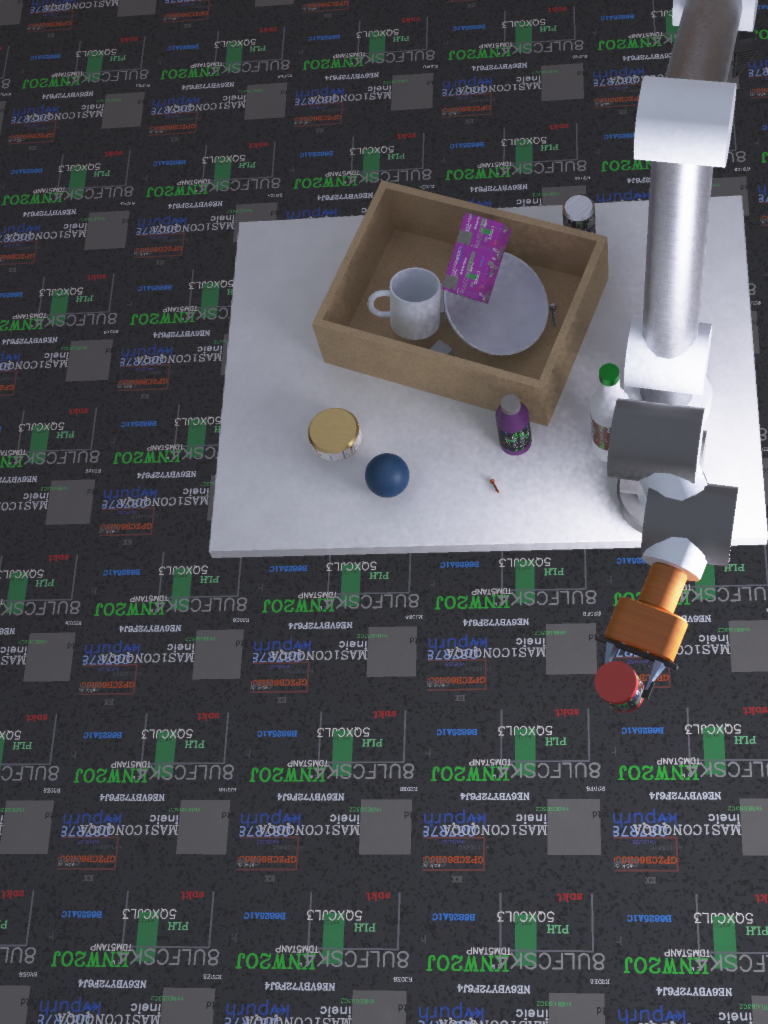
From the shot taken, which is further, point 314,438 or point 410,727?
point 410,727

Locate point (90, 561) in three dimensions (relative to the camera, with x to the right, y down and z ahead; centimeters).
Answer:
(-66.0, 11.1, 363.0)

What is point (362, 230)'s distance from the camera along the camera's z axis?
268.9cm

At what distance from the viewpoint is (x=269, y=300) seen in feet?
9.18

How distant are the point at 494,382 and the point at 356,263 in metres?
0.34

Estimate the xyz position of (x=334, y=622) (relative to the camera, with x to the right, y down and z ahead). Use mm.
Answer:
(-107, 238, 3483)

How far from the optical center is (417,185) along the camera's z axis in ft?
13.01

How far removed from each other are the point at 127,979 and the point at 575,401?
1495 millimetres

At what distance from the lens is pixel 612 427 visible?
2.12 metres

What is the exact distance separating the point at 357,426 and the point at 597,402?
16.20 inches

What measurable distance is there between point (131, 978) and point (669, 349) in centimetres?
169.2

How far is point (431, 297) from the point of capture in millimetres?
2677

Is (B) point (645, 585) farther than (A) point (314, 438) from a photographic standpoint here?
No

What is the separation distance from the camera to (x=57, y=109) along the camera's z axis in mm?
4233

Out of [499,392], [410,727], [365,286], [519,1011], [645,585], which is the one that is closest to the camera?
[645,585]

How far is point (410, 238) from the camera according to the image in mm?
2812

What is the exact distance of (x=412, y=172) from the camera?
3984 millimetres
